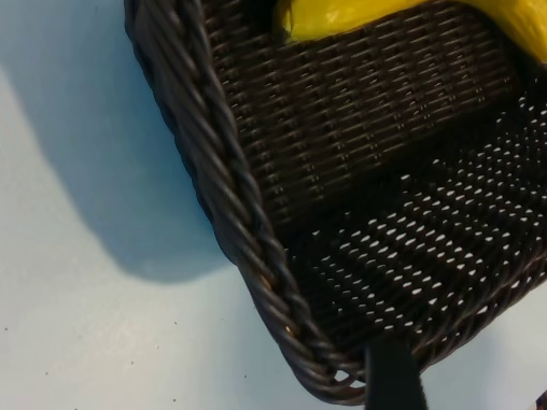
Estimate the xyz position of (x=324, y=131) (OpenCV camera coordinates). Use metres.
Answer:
(0.019, -0.028, 0.211)

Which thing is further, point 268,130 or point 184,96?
point 268,130

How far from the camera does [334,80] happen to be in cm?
21.0

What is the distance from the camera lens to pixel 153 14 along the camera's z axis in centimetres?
13.2

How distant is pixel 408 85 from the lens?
22.6 centimetres

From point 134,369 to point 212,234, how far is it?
55mm

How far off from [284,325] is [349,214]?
7.4 centimetres

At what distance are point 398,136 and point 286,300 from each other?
0.337 feet

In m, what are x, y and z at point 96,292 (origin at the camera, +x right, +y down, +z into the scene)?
(-0.059, 0.029, 0.188)

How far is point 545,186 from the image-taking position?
21.1cm

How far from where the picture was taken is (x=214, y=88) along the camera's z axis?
0.451ft

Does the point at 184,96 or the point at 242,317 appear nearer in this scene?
the point at 184,96

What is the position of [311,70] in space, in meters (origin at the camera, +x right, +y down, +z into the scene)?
(0.014, -0.050, 0.204)

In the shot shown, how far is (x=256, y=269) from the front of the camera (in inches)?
5.89

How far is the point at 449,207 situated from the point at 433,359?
64mm

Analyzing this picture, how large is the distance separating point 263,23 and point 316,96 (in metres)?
0.033

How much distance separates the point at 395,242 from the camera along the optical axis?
204 mm

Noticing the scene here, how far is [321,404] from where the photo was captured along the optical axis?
0.820 feet

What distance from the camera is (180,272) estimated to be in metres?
0.204

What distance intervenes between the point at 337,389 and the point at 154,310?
0.240 ft
